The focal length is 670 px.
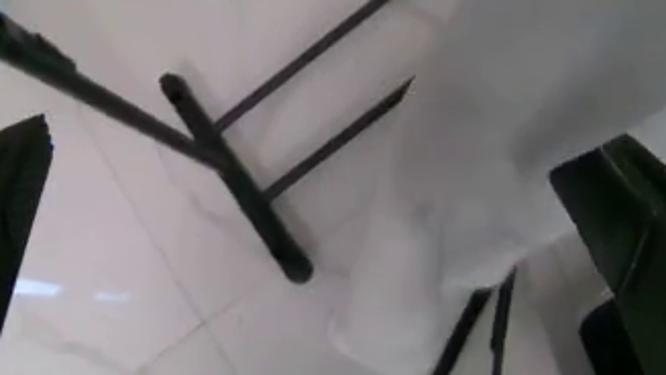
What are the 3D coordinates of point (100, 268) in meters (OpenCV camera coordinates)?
(-0.382, 0.133, 1.060)

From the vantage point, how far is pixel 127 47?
3.697 ft

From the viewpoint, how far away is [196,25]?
110.7cm

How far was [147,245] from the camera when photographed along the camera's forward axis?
1053 millimetres

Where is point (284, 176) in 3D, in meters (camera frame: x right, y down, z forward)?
(-0.077, -0.018, 1.026)

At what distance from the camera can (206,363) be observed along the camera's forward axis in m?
0.999

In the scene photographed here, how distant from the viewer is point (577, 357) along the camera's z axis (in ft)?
2.218

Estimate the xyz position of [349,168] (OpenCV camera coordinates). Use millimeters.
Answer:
(22, -30, 1013)

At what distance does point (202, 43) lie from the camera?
3.606 feet

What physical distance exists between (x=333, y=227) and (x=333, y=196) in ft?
0.151

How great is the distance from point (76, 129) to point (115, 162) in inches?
4.03

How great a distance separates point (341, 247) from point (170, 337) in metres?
0.301

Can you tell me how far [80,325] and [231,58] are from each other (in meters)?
0.502

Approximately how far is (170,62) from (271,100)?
0.663 feet

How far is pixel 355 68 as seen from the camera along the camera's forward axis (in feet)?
3.405

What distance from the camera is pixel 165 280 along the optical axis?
1035 mm

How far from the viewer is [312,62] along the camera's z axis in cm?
105.3
